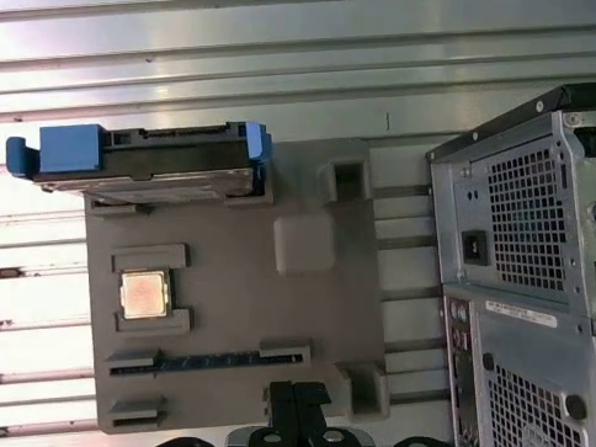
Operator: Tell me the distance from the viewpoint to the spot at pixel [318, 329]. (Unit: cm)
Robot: 37.1
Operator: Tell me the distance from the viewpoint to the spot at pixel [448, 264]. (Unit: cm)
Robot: 37.6
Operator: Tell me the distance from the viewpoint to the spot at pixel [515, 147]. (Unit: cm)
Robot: 28.9
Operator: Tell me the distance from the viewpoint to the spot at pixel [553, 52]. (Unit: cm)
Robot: 40.2
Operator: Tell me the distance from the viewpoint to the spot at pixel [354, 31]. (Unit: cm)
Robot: 38.6
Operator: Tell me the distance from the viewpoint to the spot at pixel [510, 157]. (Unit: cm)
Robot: 29.4
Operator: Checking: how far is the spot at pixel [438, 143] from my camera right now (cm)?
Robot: 39.1
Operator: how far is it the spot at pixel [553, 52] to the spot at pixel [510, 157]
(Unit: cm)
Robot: 16.7
